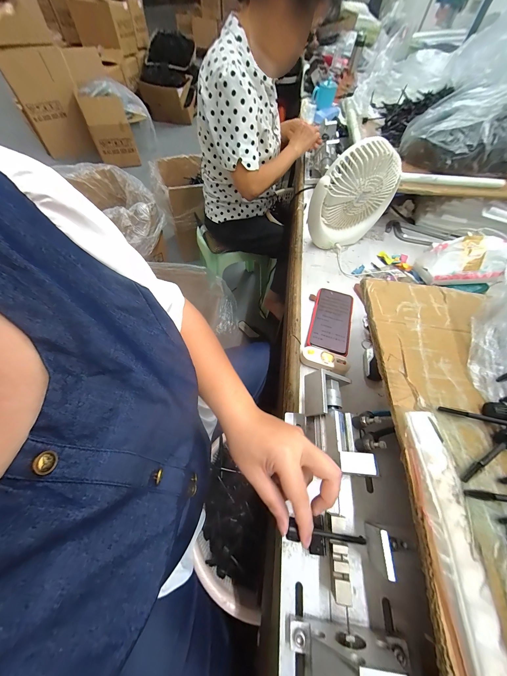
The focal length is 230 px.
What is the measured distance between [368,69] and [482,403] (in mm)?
2564

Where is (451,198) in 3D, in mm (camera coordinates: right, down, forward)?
(534, -374, 616)

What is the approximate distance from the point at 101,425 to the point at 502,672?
0.331m

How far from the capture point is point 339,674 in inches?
7.35

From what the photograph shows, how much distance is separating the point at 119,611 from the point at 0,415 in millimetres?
160

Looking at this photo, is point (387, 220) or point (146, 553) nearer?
point (146, 553)

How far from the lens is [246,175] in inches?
25.65

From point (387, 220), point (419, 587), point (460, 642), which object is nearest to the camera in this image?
point (460, 642)

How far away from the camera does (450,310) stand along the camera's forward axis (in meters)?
0.340

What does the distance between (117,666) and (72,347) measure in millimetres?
213

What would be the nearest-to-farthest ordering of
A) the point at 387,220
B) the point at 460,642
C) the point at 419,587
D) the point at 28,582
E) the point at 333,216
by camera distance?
the point at 28,582 < the point at 460,642 < the point at 419,587 < the point at 333,216 < the point at 387,220

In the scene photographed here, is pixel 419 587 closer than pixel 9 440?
No

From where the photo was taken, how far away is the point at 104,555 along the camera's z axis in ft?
0.530

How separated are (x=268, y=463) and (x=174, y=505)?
0.315 feet

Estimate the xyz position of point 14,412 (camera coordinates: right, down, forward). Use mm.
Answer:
(-160, 50, 153)

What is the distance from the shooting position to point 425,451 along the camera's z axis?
0.722ft

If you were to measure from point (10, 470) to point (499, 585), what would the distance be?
14.72 inches

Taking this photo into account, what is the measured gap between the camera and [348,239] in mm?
604

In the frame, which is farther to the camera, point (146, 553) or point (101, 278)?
point (101, 278)

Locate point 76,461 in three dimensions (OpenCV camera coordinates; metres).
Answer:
(-0.132, 0.092, 0.170)

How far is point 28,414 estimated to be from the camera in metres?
0.158

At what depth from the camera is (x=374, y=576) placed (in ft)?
0.827

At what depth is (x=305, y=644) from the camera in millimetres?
225
